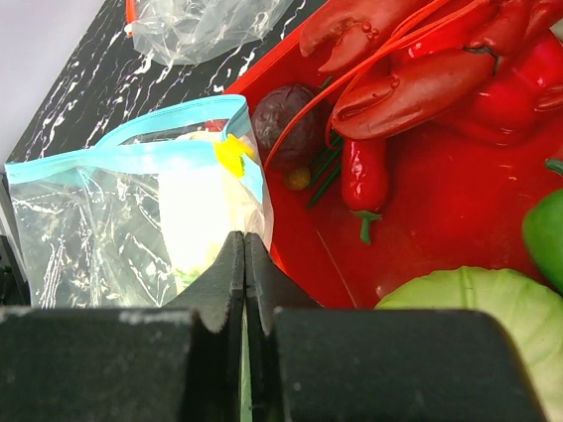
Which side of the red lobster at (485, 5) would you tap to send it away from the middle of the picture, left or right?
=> Left
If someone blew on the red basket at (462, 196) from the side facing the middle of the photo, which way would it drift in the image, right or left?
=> Right
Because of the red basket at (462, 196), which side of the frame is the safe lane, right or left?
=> Left
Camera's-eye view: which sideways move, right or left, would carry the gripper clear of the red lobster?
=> Left
